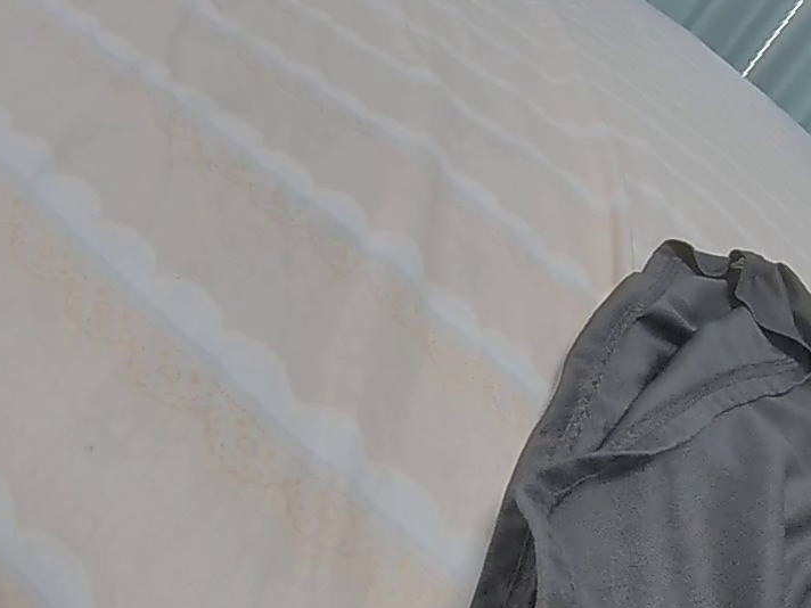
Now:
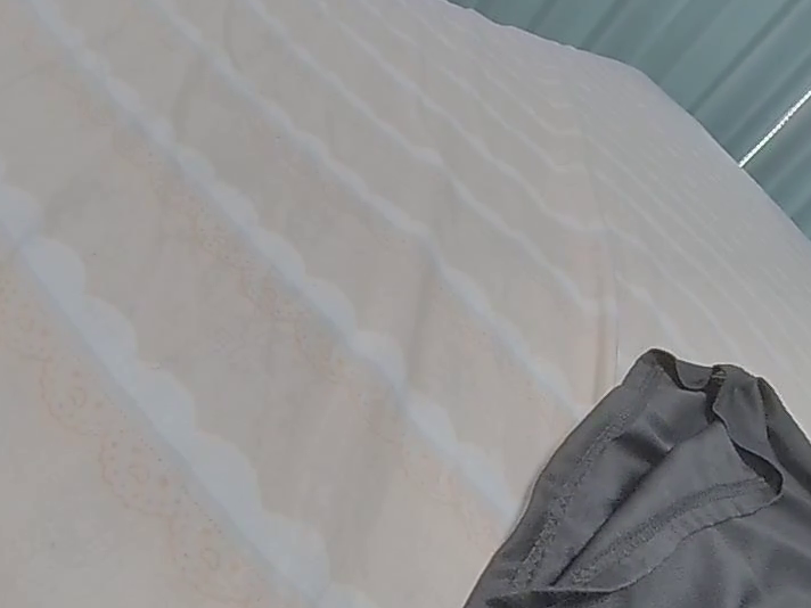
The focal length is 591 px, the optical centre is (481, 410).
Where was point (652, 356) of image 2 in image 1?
[669, 247]
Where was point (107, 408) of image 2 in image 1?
[133, 317]
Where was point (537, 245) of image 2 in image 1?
[540, 149]
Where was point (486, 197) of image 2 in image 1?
[485, 109]
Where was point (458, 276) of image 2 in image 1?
[465, 179]
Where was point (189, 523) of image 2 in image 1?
[223, 414]
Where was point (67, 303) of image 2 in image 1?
[85, 229]
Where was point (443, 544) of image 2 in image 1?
[477, 422]
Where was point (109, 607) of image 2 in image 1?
[151, 500]
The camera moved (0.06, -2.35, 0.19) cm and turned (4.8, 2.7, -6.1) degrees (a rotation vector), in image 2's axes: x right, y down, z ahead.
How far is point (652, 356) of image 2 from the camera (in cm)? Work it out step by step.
Same point in image 1: (669, 247)
Lens distortion: too large to triangulate
Depth by eye ≈ 33.1 cm
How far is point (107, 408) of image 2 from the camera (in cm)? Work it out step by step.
Same point in image 1: (133, 317)
Lens distortion: too large to triangulate
Depth by eye ≈ 14.6 cm
